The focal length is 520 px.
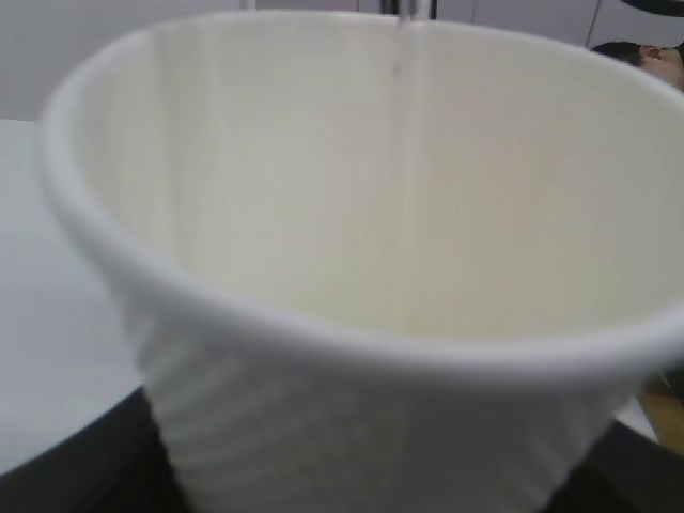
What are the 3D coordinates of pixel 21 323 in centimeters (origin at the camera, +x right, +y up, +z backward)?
(-18.5, -4.9, -30.7)

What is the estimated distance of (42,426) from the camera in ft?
0.82

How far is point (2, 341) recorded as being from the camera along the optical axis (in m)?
0.29

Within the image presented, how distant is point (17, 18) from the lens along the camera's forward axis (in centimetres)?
62.2

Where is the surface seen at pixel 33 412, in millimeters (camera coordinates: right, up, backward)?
(-150, -84, -258)

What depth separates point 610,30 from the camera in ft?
3.27

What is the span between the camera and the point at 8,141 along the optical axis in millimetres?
498

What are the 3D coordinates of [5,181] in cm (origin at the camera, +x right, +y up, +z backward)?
(-27.8, 4.8, -43.9)

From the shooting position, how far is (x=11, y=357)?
28.5 centimetres

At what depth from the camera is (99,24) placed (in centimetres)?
65.2

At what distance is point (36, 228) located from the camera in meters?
0.39

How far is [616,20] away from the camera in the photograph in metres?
0.99
